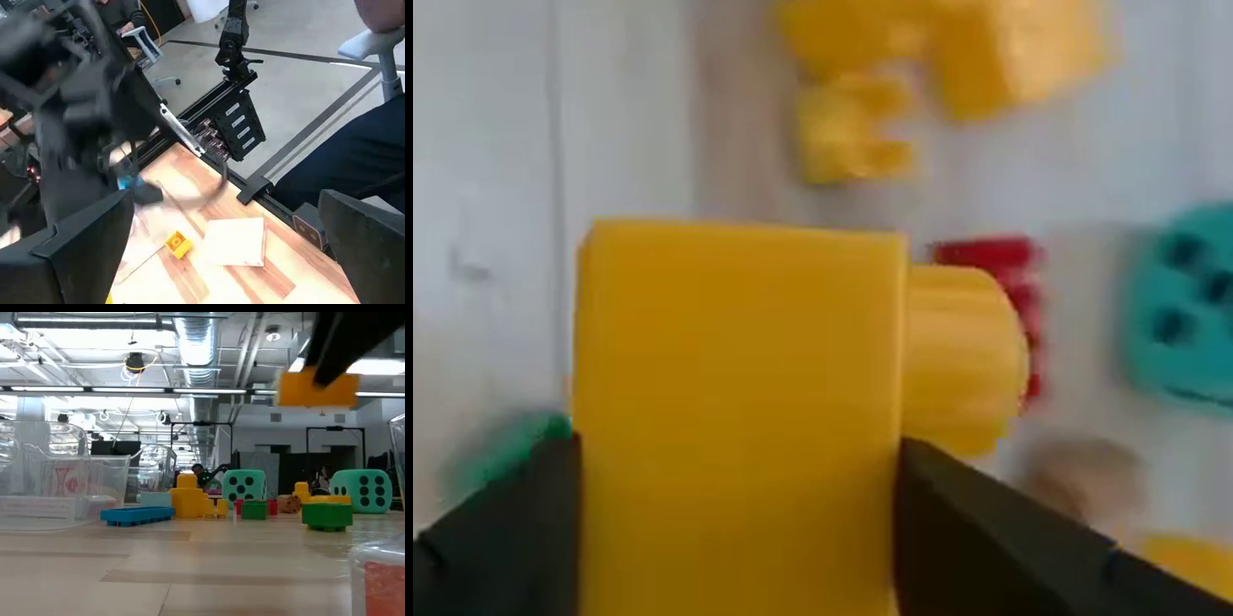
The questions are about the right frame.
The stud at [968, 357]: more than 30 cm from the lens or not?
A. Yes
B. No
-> B
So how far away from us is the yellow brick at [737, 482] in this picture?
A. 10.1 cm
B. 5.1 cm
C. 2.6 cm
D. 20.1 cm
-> A
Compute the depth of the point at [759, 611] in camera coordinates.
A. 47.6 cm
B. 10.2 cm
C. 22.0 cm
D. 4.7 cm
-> B
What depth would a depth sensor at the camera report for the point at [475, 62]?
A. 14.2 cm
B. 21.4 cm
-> B
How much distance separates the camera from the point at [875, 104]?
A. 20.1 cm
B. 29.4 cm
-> B
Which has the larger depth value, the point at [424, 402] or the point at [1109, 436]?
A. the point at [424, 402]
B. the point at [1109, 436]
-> B
